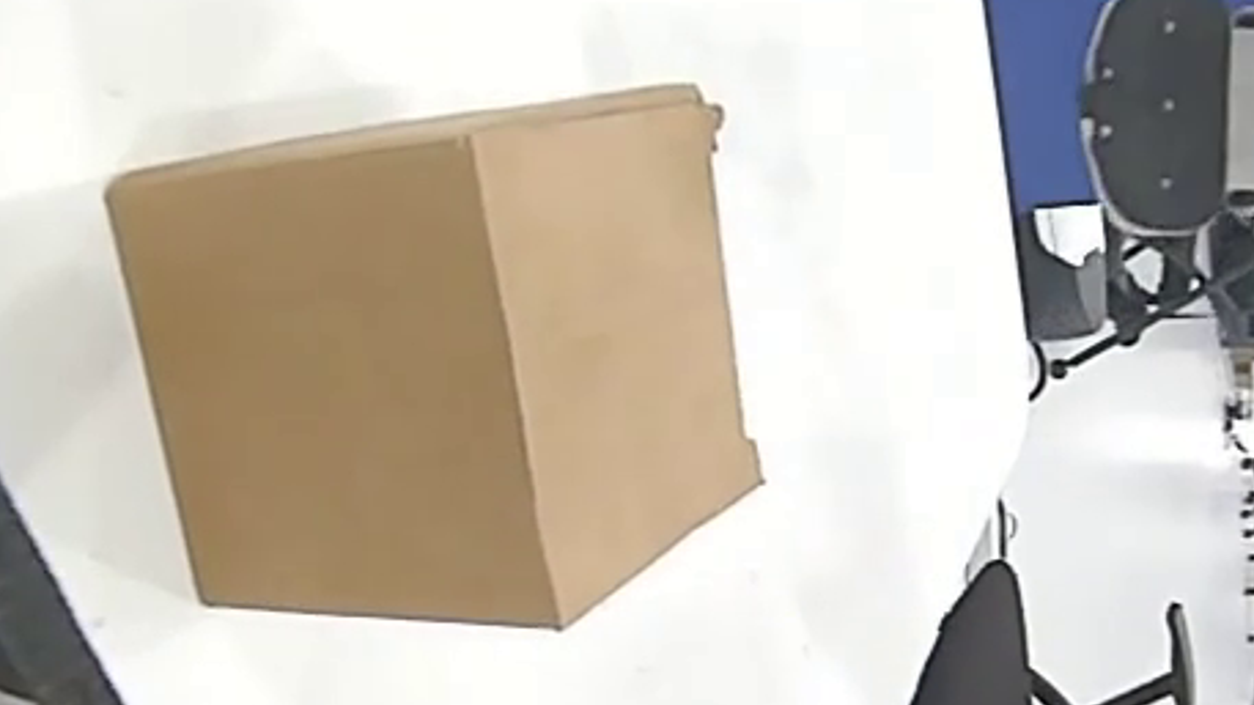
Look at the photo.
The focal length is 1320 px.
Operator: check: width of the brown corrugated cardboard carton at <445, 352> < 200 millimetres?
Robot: yes
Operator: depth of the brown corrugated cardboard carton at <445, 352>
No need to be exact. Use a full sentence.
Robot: The brown corrugated cardboard carton at <445, 352> lies at roughly 21 centimetres from the camera.
